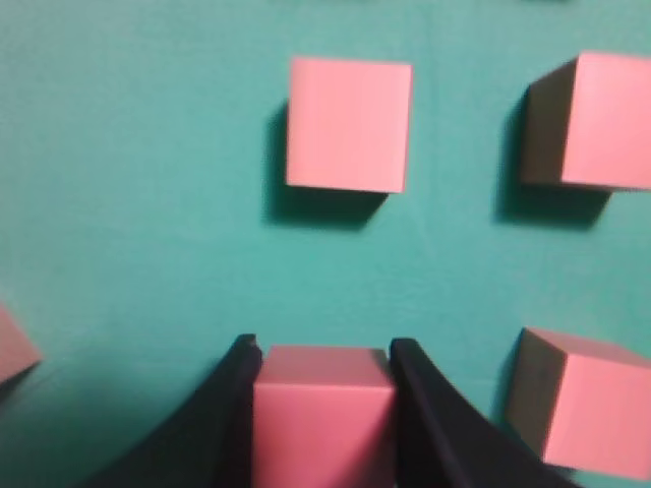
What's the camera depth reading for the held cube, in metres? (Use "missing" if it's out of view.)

0.102 m

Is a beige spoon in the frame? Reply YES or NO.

NO

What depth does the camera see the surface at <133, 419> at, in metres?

0.179 m

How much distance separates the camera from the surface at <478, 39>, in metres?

0.167 m

